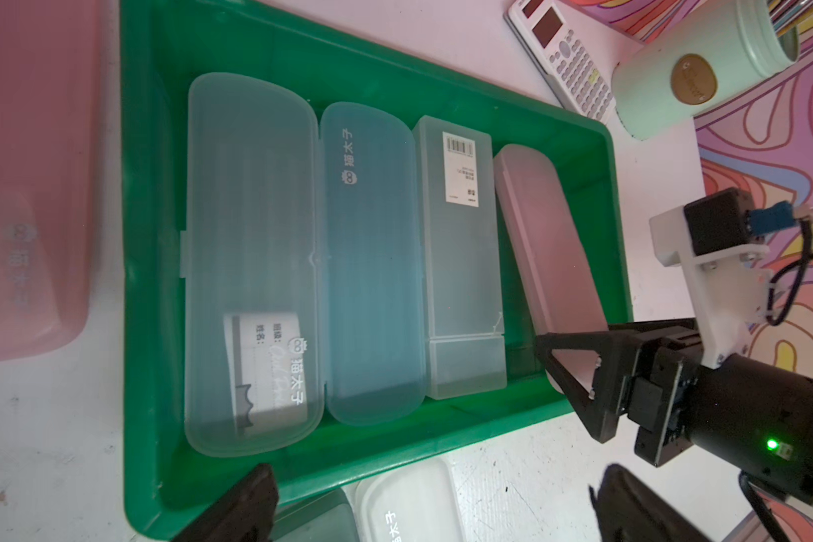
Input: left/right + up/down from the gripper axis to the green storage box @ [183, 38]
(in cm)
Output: left 13.1 cm, up 12.1 cm
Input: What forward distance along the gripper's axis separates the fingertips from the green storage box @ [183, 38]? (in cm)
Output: 14.9 cm
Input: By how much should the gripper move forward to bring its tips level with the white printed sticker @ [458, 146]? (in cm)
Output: 23.9 cm
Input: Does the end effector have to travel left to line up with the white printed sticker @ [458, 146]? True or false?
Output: false
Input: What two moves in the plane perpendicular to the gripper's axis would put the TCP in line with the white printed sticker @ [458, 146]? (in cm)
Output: right 2.0 cm, up 6.5 cm
